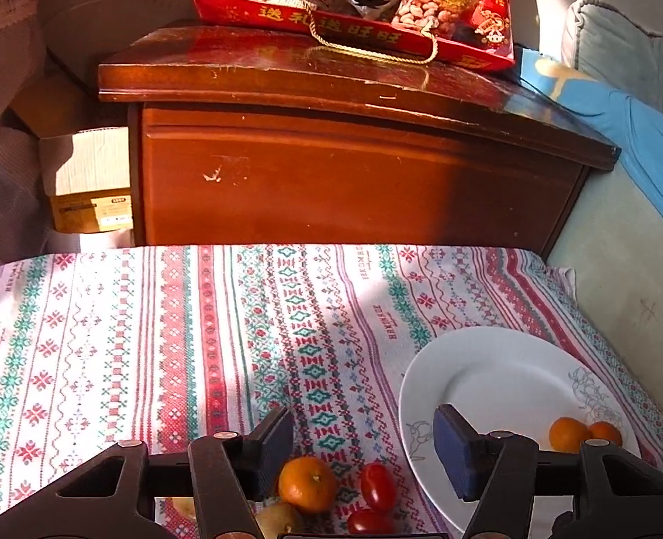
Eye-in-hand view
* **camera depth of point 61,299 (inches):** 11.9
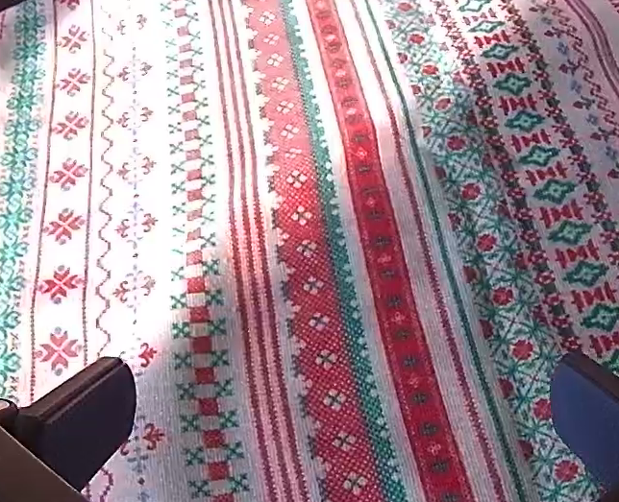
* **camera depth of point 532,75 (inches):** 11.3
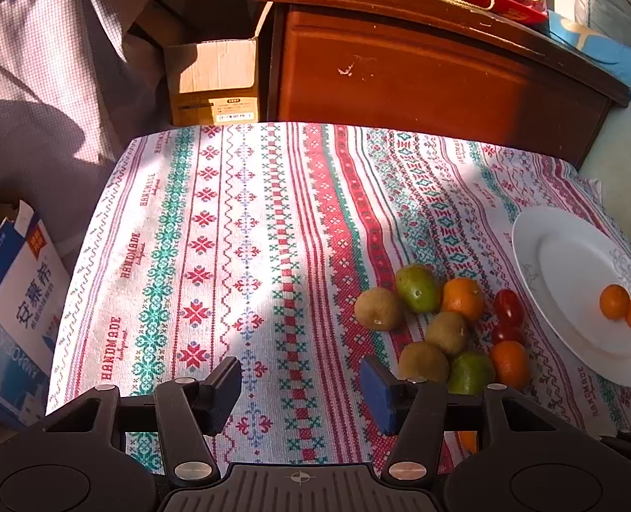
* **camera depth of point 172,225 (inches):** 10.1
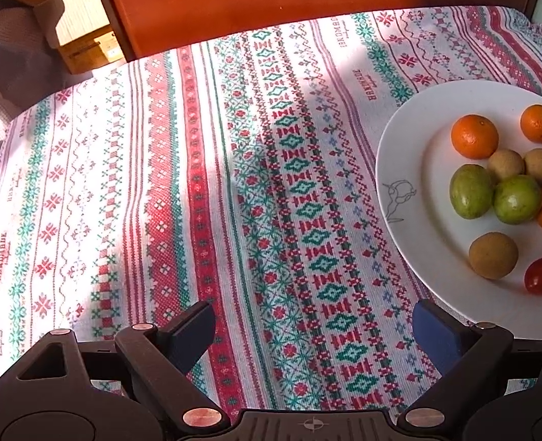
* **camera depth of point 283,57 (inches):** 12.1
